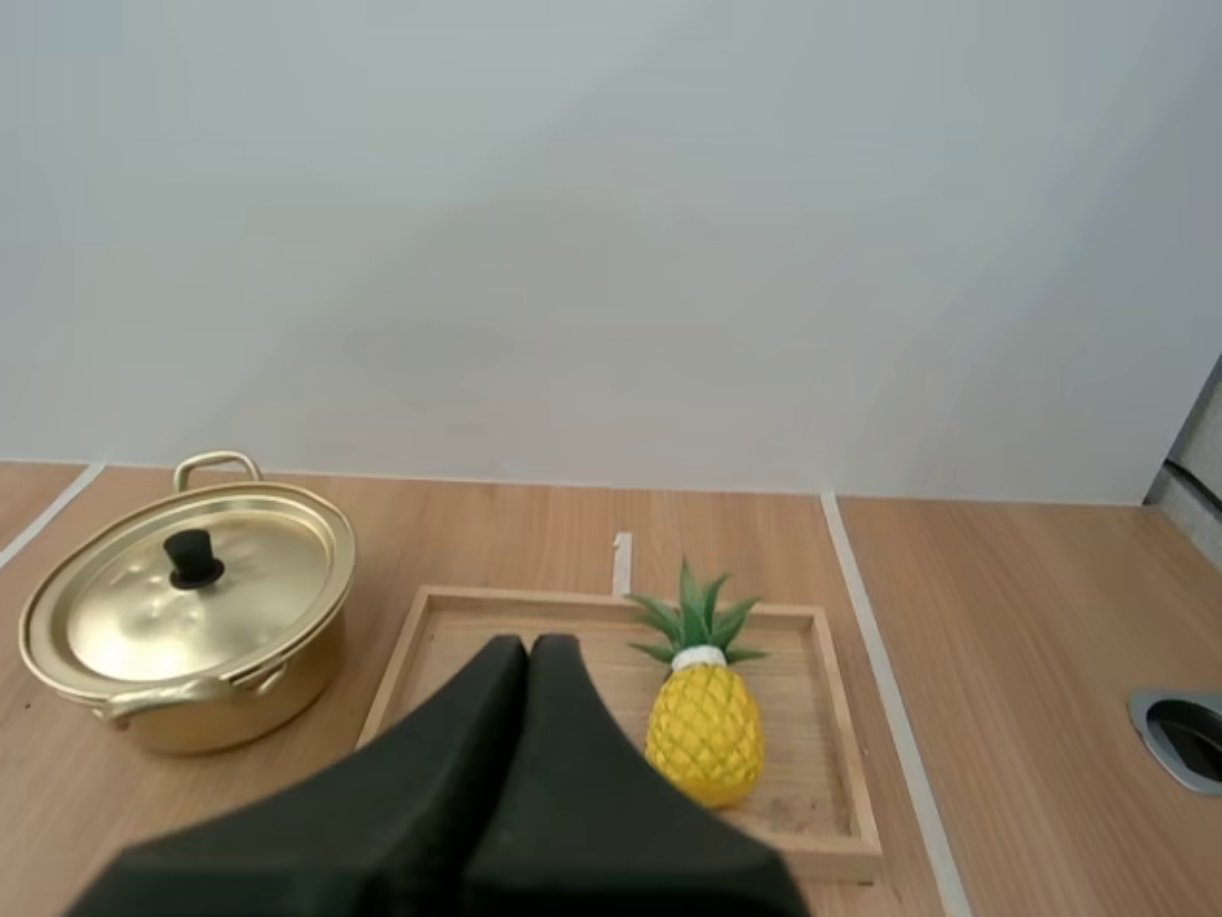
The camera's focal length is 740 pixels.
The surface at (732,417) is 6.9 cm above the table.
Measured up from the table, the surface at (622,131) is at 27.1 cm.
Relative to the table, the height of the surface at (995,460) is 3.8 cm.
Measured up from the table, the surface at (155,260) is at 18.2 cm.
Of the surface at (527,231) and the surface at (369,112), the surface at (527,231) is lower.
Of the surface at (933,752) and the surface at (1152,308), the surface at (1152,308) is higher.
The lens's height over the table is 36.1 cm.
